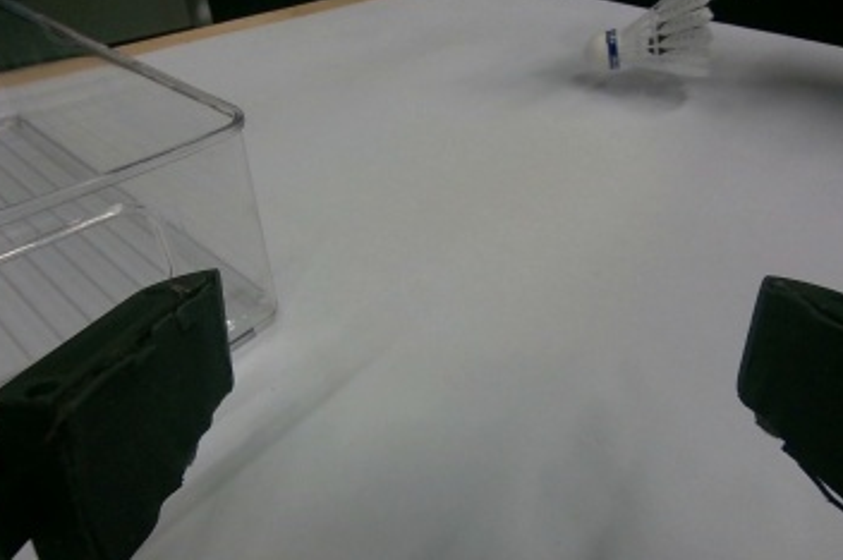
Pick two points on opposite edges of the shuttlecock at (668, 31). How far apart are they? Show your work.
True size ≈ 6.3 cm
Opposite edges: (609, 31), (710, 31)
Size in pixels = 710 − 609 = 101 px
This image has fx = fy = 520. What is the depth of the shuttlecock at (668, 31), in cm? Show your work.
Depth = focal length × true size ÷ size in pixels = 520 × 6.3 ÷ 101 = 32.4 cm
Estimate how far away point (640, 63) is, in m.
0.364
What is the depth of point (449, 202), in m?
0.261
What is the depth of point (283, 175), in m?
0.272
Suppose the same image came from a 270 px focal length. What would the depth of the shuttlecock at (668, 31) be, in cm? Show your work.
Depth = focal length × true size ÷ size in pixels = 270 × 6.3 ÷ 101 = 16.8 cm
